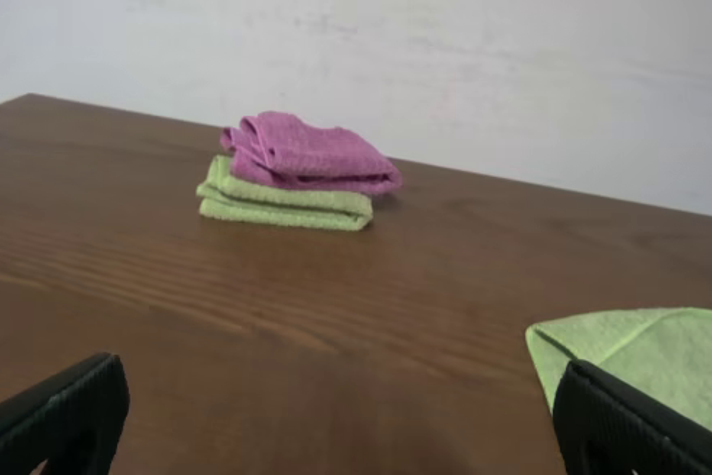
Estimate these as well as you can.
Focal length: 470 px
**Say whether the arm needs to shift left or right to align with the cloth at 239,200.
[A] left
[B] right**
A

**Along the direction of approach, how far does the cloth at 239,200 lie ahead of the tips?
[A] 8 cm
[B] 17 cm
[C] 33 cm**
C

**From the wrist camera view, how far is the purple towel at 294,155 from the fingertips?
[A] 34 cm
[B] 15 cm
[C] 23 cm**
A

